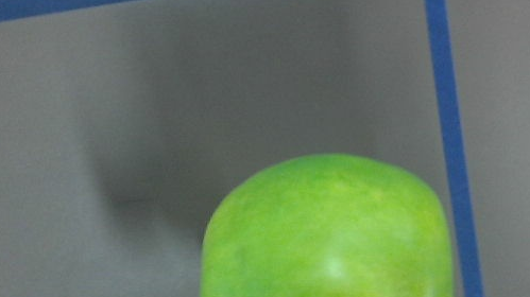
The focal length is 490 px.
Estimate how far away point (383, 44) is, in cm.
21.5
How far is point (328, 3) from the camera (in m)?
0.209
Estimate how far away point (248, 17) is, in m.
0.204
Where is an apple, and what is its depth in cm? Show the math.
Pixel: (327, 284)
Endpoints: (202, 284), (451, 284)
Size in pixels = 451 − 202 = 249 px
Physical size ≈ 7.1 cm
Depth = focal length × physical size / size in pixels = 490 × 7.1 / 249 = 14.0 cm
